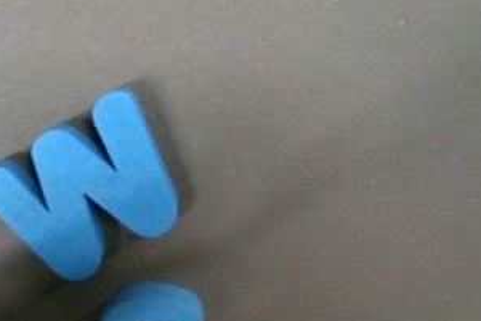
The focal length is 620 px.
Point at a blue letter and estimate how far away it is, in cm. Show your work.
Position in the image: (52, 212)
Opposite edges: (19, 236), (158, 149)
Apparent span = √((158 − 19)² + (236 − 149)²) = 164 px
Physical span ≈ 3.6 cm
Depth = focal length × physical span ÷ apparent span = 620 × 3.6 ÷ 164 = 13.6 cm
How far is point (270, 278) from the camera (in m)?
0.14
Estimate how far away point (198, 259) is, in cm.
14.3
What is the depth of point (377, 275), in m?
0.14
